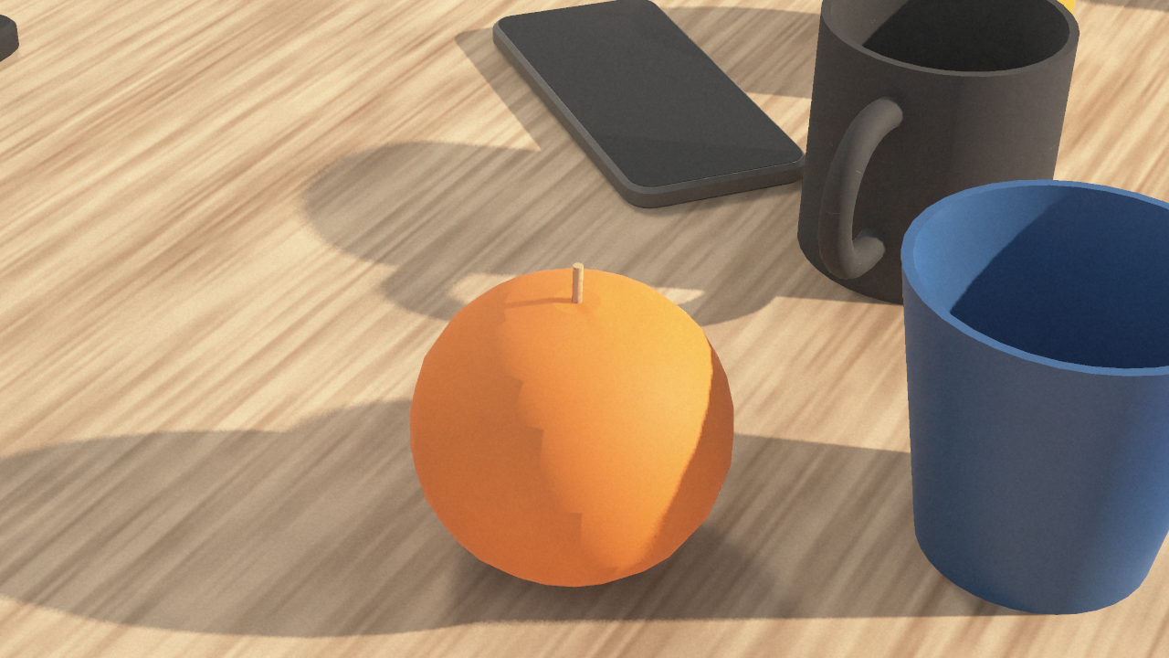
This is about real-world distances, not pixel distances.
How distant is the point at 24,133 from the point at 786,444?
0.301 meters

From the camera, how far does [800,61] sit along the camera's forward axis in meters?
0.785

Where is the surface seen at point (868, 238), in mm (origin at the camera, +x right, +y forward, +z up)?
(86, 632, 27)

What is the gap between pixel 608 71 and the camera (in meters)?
0.754

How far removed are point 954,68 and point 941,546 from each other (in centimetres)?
20.6

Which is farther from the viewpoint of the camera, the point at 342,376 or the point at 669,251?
the point at 669,251

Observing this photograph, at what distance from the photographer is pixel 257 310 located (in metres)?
0.631

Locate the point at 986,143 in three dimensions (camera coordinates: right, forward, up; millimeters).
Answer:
(119, 614, 55)

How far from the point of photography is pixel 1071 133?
0.744 metres

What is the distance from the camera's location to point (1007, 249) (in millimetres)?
548

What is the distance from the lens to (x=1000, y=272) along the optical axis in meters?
0.550

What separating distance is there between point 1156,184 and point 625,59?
7.66 inches

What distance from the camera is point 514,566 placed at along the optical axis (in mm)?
506

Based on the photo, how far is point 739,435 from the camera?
1.925ft

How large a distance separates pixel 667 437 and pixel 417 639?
0.269 ft

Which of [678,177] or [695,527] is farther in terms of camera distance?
[678,177]

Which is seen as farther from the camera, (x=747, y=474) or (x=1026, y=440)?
(x=747, y=474)

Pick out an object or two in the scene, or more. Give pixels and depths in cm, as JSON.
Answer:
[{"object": "cup", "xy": [1023, 429], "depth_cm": 48.8}, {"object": "mug", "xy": [923, 120], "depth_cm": 61.1}]
